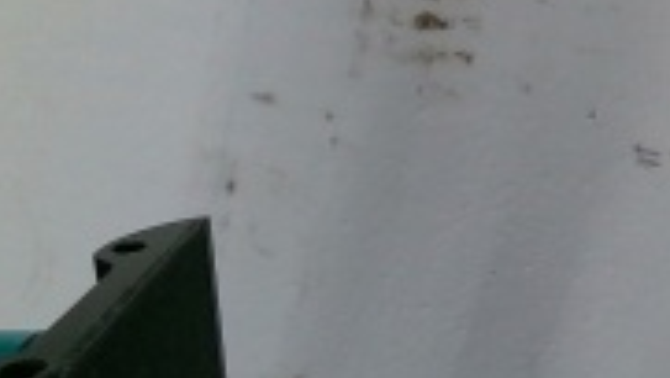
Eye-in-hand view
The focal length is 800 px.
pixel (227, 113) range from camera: 27.7 centimetres.
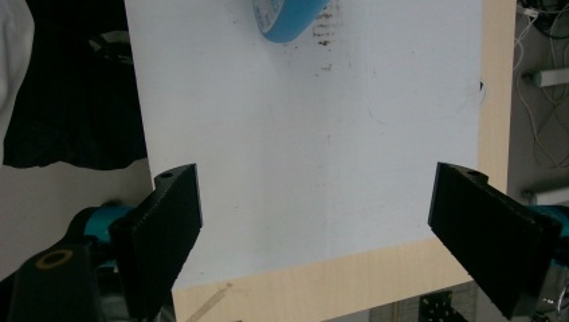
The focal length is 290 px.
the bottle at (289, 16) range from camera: 25.5 centimetres.
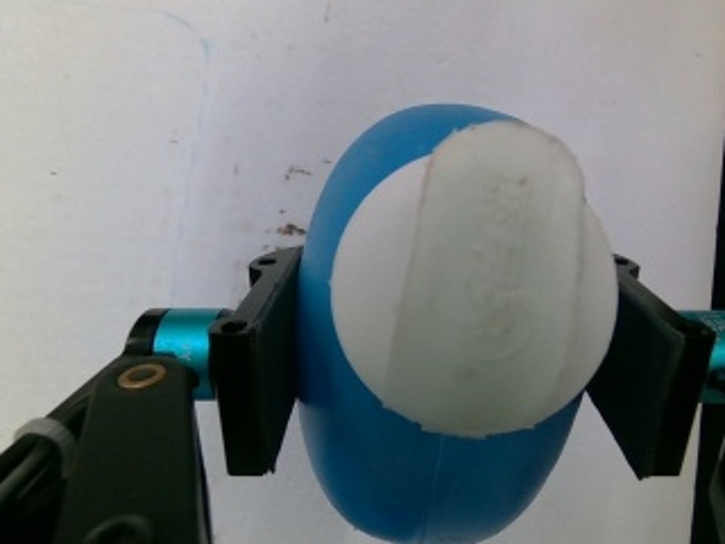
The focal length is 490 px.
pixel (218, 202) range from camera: 27.9 centimetres.
